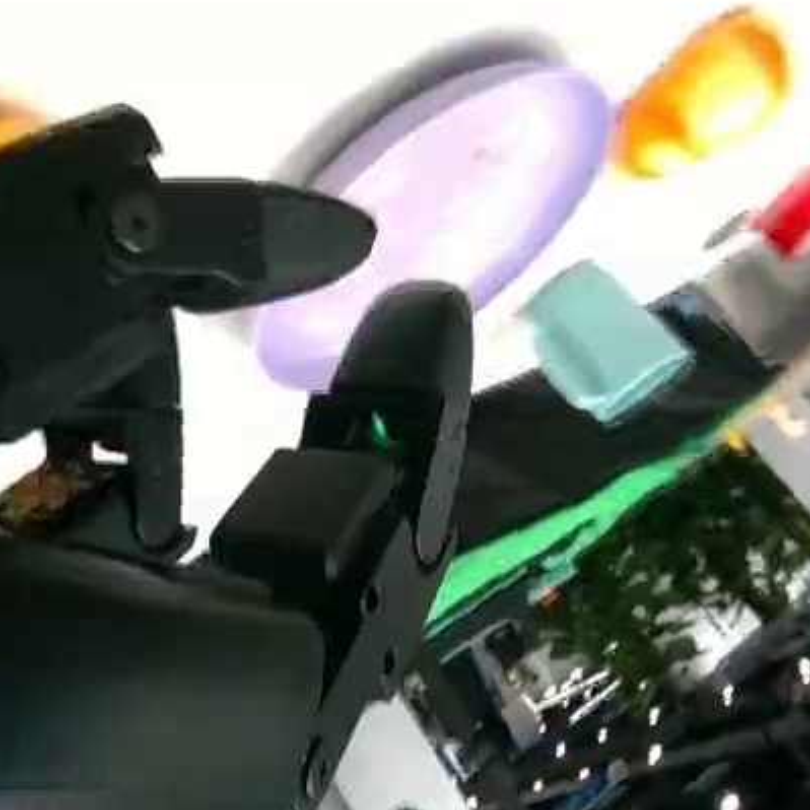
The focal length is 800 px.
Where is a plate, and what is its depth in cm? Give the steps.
Position in the image: (471, 169)
Edge pixels: (260, 366), (582, 74)
Apparent span = sqrt((582 - 260)**2 + (366 - 74)**2) = 435 px
True span ~ 18.1 cm
Distance = focal length * true span / apparent span = 800 * 18.1 / 435 = 33.3 cm
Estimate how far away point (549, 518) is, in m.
1.030
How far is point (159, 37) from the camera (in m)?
0.215
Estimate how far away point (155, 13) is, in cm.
20.9
